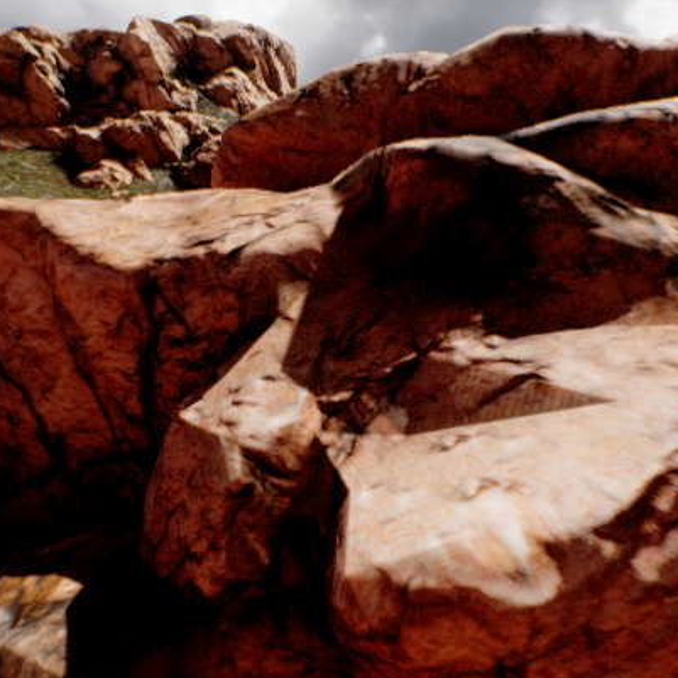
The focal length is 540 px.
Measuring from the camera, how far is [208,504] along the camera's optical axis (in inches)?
421

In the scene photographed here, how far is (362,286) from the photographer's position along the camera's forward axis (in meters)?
15.5

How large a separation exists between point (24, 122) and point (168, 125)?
602 inches

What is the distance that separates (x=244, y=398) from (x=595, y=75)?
52.6 feet

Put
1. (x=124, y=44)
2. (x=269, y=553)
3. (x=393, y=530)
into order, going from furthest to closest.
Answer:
(x=124, y=44)
(x=269, y=553)
(x=393, y=530)

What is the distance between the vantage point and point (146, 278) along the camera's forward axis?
52.8ft

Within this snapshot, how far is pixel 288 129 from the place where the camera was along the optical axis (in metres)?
23.2

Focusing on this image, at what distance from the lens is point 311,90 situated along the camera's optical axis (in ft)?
78.1

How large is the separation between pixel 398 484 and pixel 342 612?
8.74 ft

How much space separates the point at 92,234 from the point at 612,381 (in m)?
15.4

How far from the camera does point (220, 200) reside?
1937cm

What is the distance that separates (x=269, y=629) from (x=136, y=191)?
183ft

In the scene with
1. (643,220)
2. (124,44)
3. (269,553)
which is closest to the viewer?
(269,553)

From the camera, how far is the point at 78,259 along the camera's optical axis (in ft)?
53.4

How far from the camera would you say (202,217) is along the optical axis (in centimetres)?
1853

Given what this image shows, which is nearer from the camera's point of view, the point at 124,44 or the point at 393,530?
the point at 393,530

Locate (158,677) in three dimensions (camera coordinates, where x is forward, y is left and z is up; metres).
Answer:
(9.77, 3.41, -6.36)

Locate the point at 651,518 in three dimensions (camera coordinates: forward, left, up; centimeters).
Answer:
(712, -407, -235)

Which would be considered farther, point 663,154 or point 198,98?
point 198,98

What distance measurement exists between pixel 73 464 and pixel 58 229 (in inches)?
307

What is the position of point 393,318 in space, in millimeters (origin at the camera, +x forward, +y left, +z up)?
(13995, -1362, 493)

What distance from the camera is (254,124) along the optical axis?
23824 mm

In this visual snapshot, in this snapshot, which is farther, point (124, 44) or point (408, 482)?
point (124, 44)
